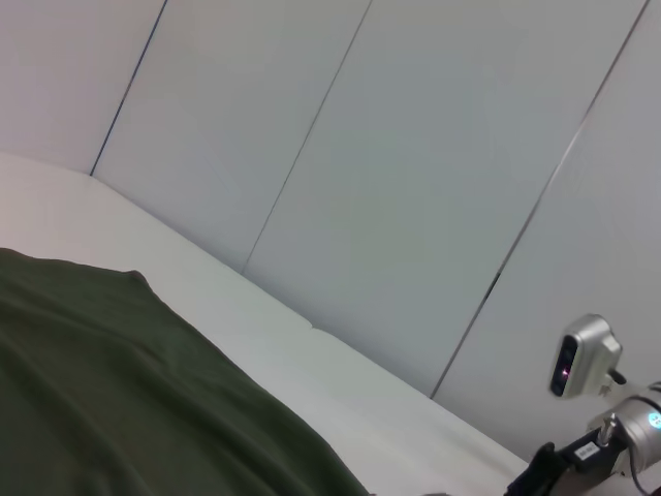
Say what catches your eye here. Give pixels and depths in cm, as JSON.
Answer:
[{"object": "pale worktop", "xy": [259, 342], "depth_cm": 77.5}, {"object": "shirt", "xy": [115, 393], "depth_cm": 47.8}, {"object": "grey panelled wall", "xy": [413, 166], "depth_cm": 95.1}]

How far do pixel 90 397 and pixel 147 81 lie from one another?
81.8 centimetres

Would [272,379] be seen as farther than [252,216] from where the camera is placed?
No

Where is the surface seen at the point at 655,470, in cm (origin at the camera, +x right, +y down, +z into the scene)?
(41.6, 27.5, 79.7)

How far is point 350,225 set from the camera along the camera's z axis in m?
0.99

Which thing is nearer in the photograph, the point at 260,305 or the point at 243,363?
the point at 243,363

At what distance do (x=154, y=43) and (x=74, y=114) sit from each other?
7.43 inches

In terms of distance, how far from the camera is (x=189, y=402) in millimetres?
496

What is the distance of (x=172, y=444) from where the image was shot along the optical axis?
0.45 meters

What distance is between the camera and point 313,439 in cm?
52.9

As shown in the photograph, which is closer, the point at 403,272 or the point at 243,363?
the point at 243,363

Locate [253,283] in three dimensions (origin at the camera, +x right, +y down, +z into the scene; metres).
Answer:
(-0.118, 0.053, 1.053)

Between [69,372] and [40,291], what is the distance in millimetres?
144

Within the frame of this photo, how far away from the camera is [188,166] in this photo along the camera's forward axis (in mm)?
1118

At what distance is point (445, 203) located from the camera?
3.041 feet

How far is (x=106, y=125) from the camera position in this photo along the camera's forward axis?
116.2 centimetres

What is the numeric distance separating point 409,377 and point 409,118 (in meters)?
0.39

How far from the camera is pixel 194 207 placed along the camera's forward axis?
111.3 centimetres
